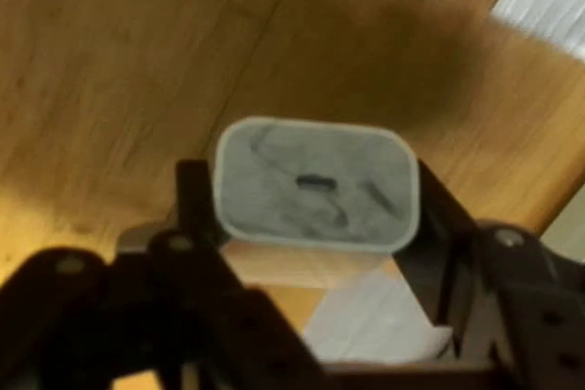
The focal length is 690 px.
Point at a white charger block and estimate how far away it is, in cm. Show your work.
Position in the image: (317, 181)
Edge pixels: (214, 197), (418, 212)
Span in pixels = √((418 − 214)² + (212 − 197)²) = 205 px
Physical span ≈ 4.3 cm
Depth = focal length × physical span ÷ span in pixels = 690 × 4.3 ÷ 205 = 14.5 cm
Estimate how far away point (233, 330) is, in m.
0.093
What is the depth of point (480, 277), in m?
0.124
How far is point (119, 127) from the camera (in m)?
0.213
